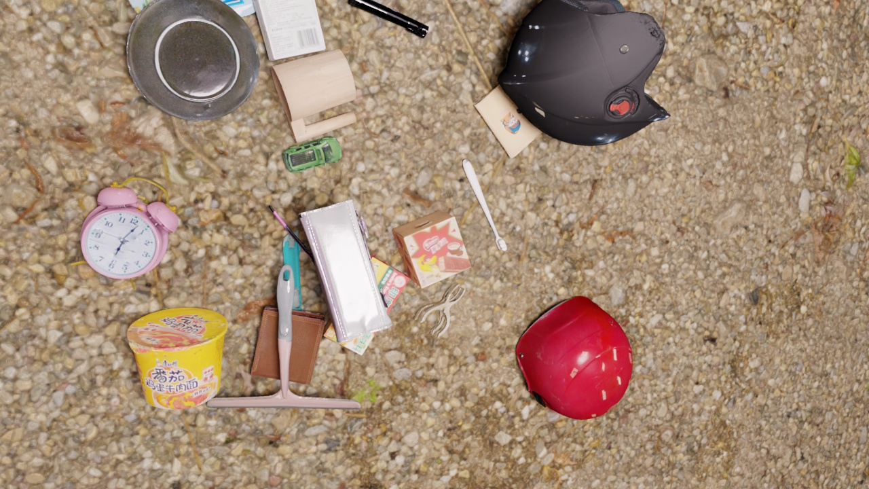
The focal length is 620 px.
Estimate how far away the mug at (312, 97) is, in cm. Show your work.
Endpoints: (305, 57), (331, 131)
Physical size ≈ 11.9 cm
Apparent size = √((331 − 305)² + (131 − 57)²) = 78 px
Depth = focal length × physical size / apparent size = 620 × 11.9 / 78 = 94.6 cm
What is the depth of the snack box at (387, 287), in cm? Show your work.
Endpoints: (391, 267), (342, 346)
Physical size ≈ 15.8 cm
Apparent size = √((391 − 342)² + (346 − 267)²) = 93 px
Depth = focal length × physical size / apparent size = 620 × 15.8 / 93 = 105.3 cm
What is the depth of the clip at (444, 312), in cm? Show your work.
Endpoints: (465, 290), (430, 331)
Physical size ≈ 9.4 cm
Apparent size = √((465 − 430)² + (331 − 290)²) = 54 px
Depth = focal length × physical size / apparent size = 620 × 9.4 / 54 = 107.9 cm
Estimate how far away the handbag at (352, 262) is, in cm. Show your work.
Endpoints: (327, 205), (367, 334)
Physical size ≈ 20.6 cm
Apparent size = √((367 − 327)² + (334 − 205)²) = 135 px
Depth = focal length × physical size / apparent size = 620 × 20.6 / 135 = 94.6 cm
